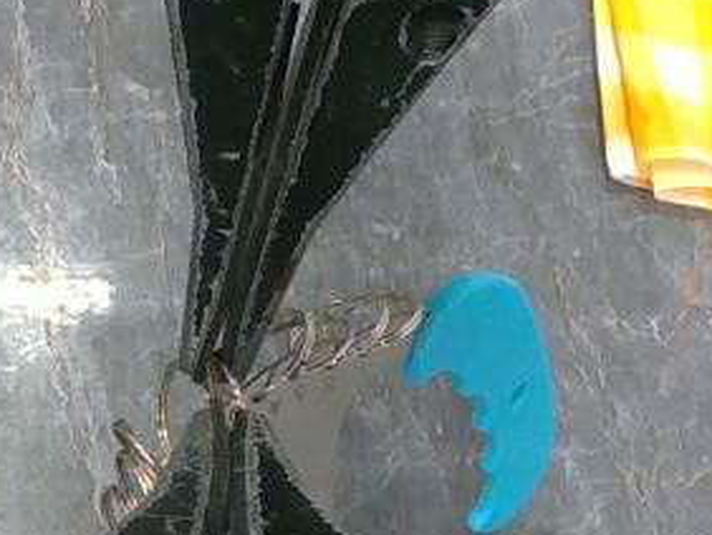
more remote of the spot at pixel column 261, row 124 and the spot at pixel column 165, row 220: spot at pixel column 165, row 220
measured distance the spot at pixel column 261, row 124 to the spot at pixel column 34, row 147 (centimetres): 21.9
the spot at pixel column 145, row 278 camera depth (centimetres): 32.9
